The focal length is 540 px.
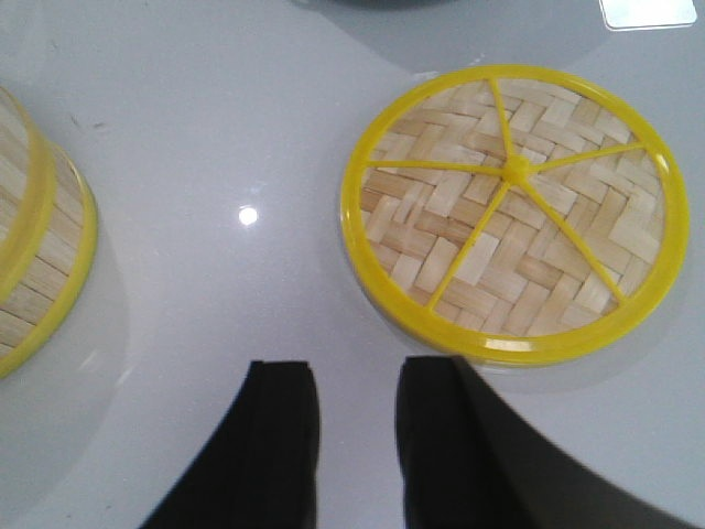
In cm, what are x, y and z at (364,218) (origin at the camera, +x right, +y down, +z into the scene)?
(1.0, -2.2, 35.7)

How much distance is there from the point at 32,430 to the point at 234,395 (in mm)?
125

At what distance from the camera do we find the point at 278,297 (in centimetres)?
36.1

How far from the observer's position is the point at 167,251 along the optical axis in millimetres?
381

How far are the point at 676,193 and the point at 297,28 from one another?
316 mm

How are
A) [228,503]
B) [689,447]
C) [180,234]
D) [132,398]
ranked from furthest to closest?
[180,234] > [132,398] > [689,447] > [228,503]

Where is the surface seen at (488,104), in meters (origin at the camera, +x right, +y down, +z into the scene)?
(0.097, -0.103, 0.379)

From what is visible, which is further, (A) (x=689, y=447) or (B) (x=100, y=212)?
(B) (x=100, y=212)

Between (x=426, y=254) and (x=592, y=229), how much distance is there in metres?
0.100

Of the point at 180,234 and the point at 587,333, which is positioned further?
the point at 180,234

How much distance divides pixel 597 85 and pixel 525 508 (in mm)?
388

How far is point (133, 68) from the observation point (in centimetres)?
45.7

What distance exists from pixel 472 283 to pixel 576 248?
66 millimetres

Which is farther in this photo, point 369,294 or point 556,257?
point 369,294

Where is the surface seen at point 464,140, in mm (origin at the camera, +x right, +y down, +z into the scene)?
(77, -74, 361)

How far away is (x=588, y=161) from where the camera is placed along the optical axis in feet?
1.145

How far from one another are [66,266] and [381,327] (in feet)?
0.683

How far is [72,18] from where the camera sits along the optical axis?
0.488 m

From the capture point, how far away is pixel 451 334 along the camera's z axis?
1.057 feet

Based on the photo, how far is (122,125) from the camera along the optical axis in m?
0.432

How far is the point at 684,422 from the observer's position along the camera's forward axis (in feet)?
1.020

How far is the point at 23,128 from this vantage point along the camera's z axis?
1.087 ft

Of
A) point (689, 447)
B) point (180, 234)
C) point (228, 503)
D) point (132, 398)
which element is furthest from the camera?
point (180, 234)
